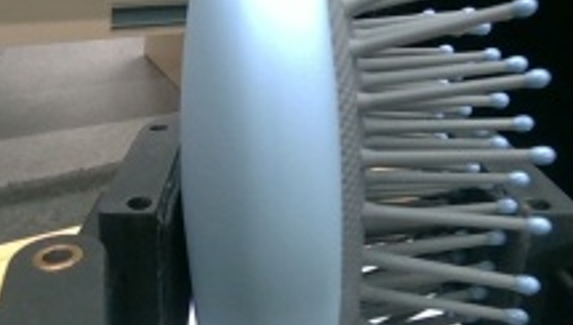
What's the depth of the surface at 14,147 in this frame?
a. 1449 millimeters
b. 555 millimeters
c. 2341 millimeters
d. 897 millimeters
a
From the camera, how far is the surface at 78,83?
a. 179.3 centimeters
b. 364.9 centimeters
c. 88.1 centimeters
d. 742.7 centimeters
a
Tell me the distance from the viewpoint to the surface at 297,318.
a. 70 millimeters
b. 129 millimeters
a
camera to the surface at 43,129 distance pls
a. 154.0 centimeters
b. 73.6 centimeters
a
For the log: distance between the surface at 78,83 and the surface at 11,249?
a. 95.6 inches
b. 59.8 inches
b
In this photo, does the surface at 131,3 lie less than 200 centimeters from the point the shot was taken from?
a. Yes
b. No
a
